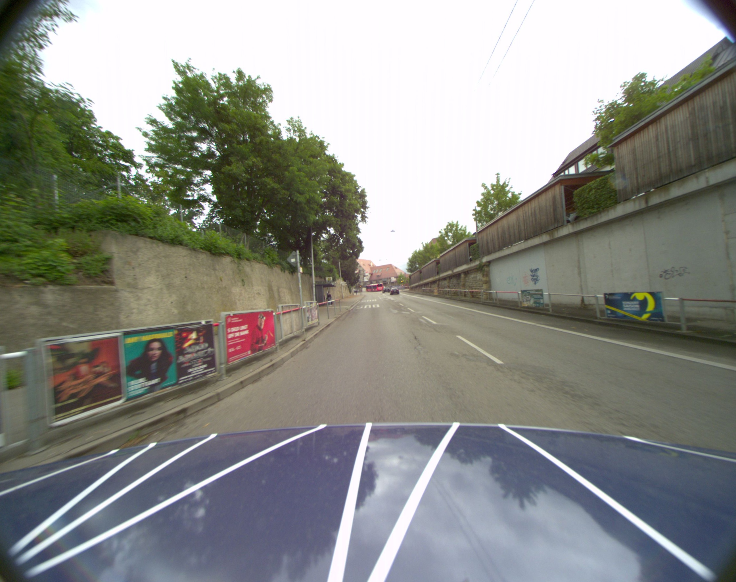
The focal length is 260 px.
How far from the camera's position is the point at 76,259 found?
6.29m

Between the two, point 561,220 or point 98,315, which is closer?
point 98,315

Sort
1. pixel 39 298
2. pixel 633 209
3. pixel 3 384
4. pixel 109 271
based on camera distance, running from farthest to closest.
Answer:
pixel 633 209
pixel 109 271
pixel 39 298
pixel 3 384

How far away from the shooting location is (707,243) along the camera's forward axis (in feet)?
24.7

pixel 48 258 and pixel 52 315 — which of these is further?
pixel 48 258

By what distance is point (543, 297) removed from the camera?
15171mm

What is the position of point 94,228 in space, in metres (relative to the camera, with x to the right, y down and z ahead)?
(-7.22, -1.70, 6.78)

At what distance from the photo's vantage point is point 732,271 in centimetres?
708

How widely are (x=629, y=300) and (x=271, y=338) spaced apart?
36.3 ft

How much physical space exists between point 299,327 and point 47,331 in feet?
17.6

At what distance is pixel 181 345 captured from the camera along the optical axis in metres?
3.80

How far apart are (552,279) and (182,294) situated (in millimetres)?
17345

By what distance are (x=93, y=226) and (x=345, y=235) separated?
78.7ft

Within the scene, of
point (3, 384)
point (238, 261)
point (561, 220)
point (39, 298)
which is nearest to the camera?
point (3, 384)

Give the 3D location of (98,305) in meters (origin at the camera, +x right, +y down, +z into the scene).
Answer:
(-6.31, 0.27, 6.01)

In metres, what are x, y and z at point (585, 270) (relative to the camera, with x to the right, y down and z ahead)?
(10.01, -1.07, 12.00)

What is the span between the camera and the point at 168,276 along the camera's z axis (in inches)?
325

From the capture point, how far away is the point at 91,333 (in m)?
5.79

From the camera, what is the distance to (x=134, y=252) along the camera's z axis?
7.22m

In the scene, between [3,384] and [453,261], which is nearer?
[3,384]

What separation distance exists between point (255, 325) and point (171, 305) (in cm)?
464

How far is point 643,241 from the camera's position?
9313 mm

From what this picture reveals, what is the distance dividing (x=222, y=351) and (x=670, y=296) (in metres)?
13.3
